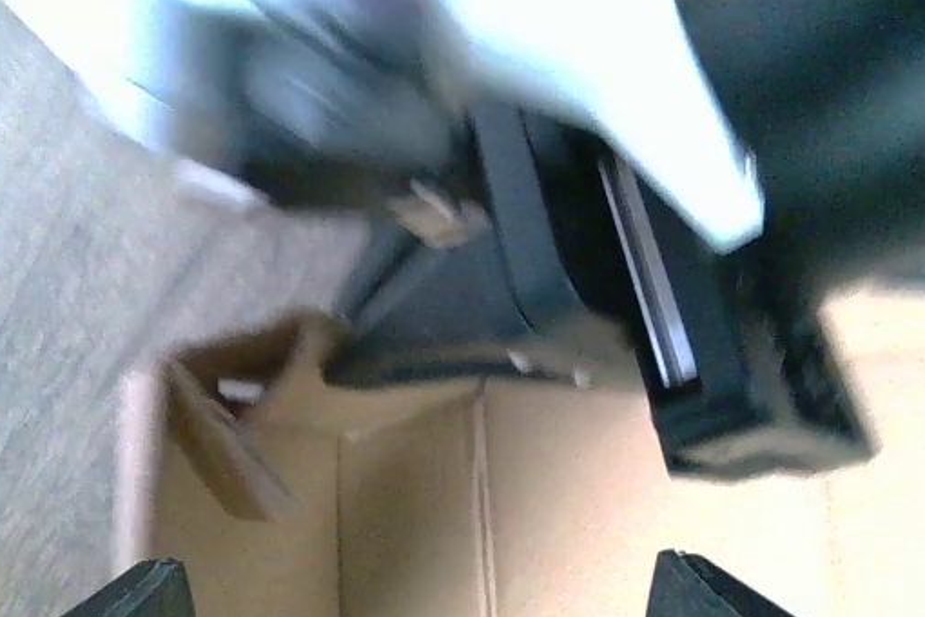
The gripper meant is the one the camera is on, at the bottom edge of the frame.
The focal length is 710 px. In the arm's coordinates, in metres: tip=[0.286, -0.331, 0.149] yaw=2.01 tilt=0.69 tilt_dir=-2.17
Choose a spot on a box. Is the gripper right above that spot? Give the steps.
Box: pixel (419, 561)
Spot straight below the gripper: (591, 509)
Offset right in the picture ~ -0.057 m
Offset up in the picture ~ -0.018 m
Picture right, in the arm's axes = (cos(yaw), sin(yaw)) = (cos(2.01), sin(2.01)) = (-0.425, 0.905)
Picture up, in the arm's axes = (-sin(yaw), cos(yaw)) = (-0.905, -0.425)
Move = offset right * picture right + offset up * picture up = -0.057 * (-0.425, 0.905) + (-0.018) * (-0.905, -0.425) = (0.041, -0.044) m
Target = tip + move = (0.286, -0.331) + (0.041, -0.044) = (0.327, -0.375) m
Distance to move = sqrt(0.041**2 + (-0.044)**2) = 0.060 m
Lined up (within 0.02 m)? 0.060 >= 0.02, so no
